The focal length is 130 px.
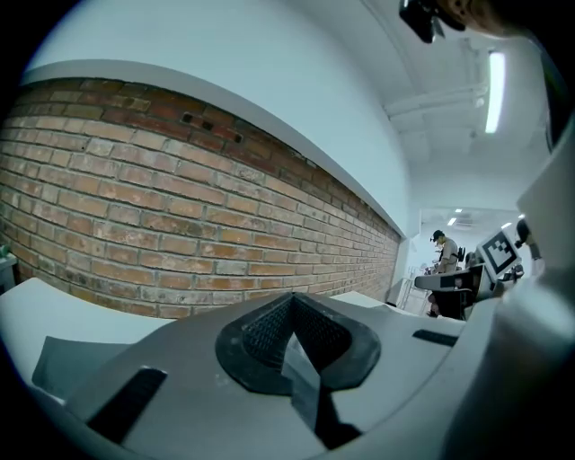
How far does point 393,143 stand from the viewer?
134.1cm

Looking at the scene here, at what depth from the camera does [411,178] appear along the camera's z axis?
226.1cm

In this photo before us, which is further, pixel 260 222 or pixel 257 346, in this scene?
pixel 260 222

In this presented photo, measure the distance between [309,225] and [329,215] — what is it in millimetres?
172

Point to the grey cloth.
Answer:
[301,359]

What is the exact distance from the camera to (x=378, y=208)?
1022mm

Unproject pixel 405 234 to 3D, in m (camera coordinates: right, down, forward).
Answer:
(2.035, 0.116, 1.980)

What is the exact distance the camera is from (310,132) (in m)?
0.451

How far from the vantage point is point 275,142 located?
0.519m

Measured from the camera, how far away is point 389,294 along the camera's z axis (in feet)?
7.188

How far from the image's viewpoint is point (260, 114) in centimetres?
35.5

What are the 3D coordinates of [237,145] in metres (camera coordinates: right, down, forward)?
(-0.195, -0.302, 0.430)

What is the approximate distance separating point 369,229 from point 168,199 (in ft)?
4.575

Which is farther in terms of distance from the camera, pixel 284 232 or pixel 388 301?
pixel 388 301

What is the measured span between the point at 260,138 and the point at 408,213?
285.1 cm

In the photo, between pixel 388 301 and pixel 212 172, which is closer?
pixel 212 172

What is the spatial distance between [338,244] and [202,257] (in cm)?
75.3

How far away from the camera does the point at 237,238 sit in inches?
18.27
